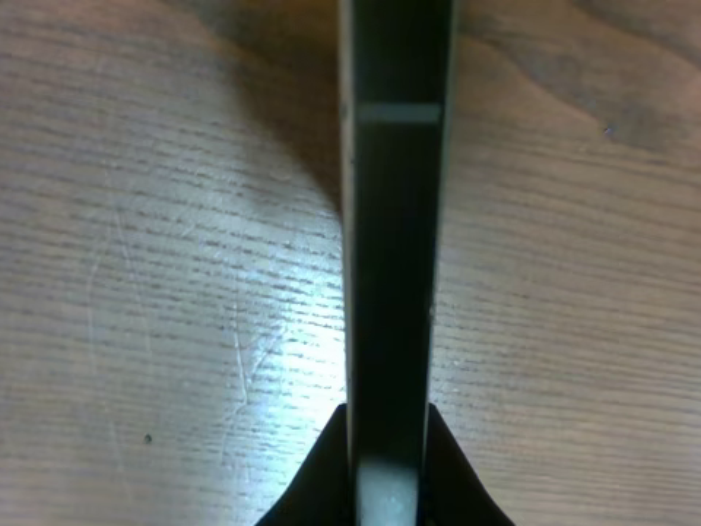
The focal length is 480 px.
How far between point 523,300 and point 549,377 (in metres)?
0.032

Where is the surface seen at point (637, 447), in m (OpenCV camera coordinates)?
(0.103, 0.067, 0.161)

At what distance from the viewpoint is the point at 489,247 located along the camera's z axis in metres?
0.125

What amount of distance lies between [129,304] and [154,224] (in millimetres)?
25

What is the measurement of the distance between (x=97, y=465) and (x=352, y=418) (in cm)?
12.9

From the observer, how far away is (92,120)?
0.355ft

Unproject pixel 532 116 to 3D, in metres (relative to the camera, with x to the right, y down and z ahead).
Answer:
(0.043, -0.035, 0.110)

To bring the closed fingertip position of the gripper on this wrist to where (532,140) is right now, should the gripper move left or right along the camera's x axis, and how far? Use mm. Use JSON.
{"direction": "right", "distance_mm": 38}

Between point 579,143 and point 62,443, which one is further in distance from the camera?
point 62,443

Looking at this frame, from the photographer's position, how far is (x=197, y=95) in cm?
10.6

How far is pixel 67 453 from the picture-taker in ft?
0.495

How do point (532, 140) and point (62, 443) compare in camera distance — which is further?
point (62, 443)

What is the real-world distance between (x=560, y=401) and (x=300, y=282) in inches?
3.70

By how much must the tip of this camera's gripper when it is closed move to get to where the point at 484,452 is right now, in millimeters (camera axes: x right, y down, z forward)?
(39, 31, 64)

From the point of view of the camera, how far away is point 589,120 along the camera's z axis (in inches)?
4.36

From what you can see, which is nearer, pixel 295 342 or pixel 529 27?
pixel 529 27

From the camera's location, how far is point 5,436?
147mm

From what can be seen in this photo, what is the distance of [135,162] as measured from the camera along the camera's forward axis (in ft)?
0.369

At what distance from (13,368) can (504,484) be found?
159mm

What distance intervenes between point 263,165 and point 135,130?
2.9 centimetres

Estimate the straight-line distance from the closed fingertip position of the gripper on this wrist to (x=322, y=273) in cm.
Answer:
4.6

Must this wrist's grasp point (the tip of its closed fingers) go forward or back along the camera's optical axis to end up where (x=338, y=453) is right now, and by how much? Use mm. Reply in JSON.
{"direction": "back", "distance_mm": 23}

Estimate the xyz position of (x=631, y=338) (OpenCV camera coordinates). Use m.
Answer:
(0.087, 0.023, 0.140)

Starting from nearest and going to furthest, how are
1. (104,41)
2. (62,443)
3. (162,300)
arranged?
1. (104,41)
2. (162,300)
3. (62,443)

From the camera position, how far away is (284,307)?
131 mm

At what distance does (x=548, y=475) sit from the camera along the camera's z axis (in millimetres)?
166

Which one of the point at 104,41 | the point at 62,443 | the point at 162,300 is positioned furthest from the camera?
the point at 62,443
